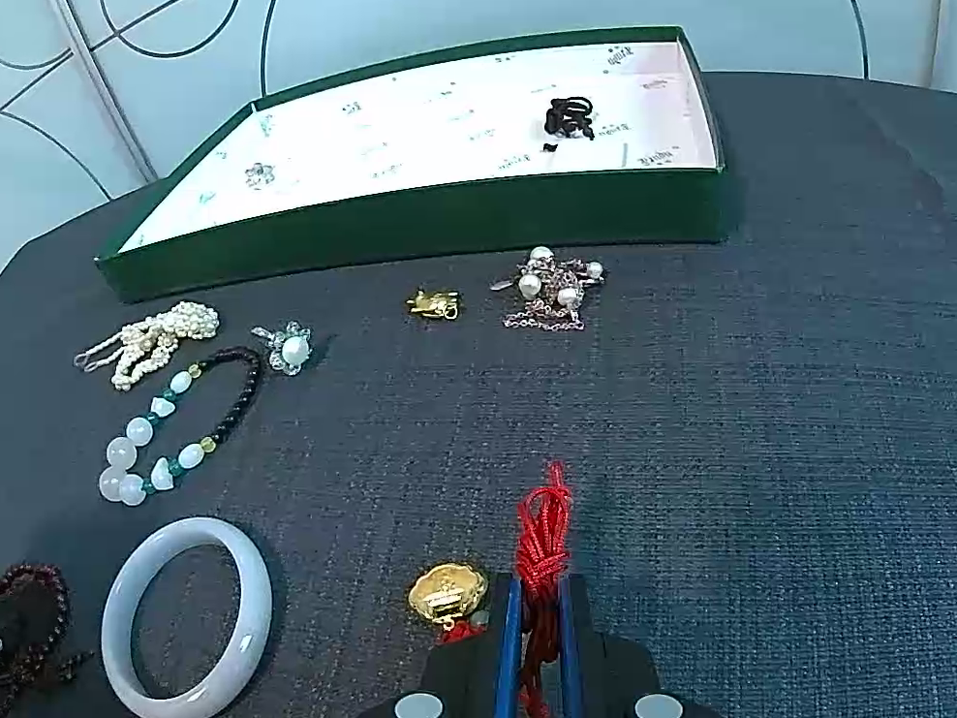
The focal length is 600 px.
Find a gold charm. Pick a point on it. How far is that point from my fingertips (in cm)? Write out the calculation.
Where the fingertips would meet: pixel (546, 611), depth: about 12.9 cm
Gold charm: pixel (446, 592), depth: about 15.0 cm
Ahead = object depth - fingertip depth = 15.0 - 12.9 = 2.1 cm
Right of the fingertips: about -2.6 cm
Down from the fingertips: about 0.1 cm
Straight-line distance = sqrt(ahead^2 + right^2 + down^2) = sqrt(2.1^2 + (-2.6)^2 + 0.1^2) = 3.3 cm
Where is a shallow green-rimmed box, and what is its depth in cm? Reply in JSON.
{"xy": [639, 199], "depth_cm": 21.1}
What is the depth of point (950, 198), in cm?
23.0
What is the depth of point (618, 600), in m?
0.148
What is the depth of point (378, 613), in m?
0.155
